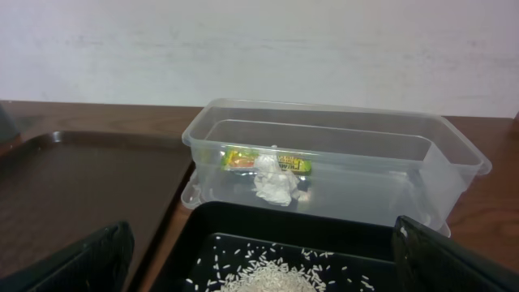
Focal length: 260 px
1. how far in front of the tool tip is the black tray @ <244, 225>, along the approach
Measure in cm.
Close to 15 cm.
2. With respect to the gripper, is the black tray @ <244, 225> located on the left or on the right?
That's left.
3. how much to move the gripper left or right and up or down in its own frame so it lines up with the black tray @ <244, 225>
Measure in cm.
It's 1 cm left and 13 cm down in the gripper's frame.
